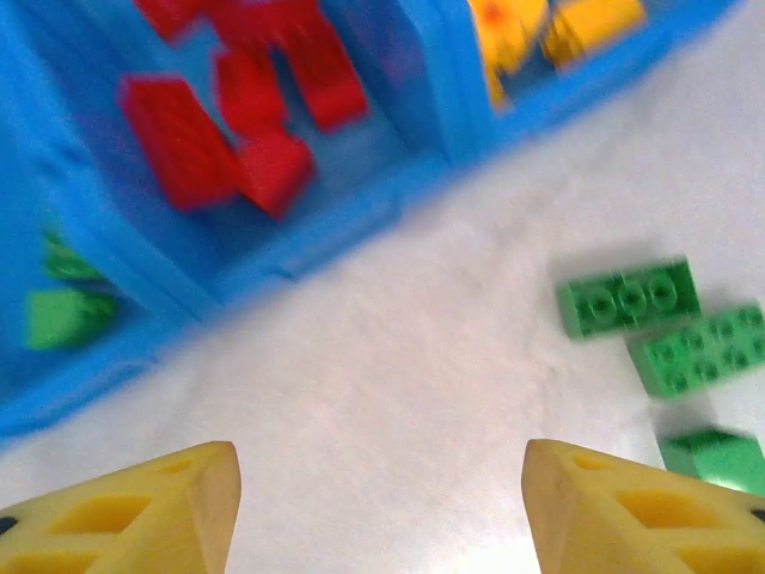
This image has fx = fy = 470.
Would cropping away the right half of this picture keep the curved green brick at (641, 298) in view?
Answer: no
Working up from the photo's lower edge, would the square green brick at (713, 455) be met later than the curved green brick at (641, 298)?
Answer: no
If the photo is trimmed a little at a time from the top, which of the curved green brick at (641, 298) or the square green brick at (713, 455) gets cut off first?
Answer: the curved green brick
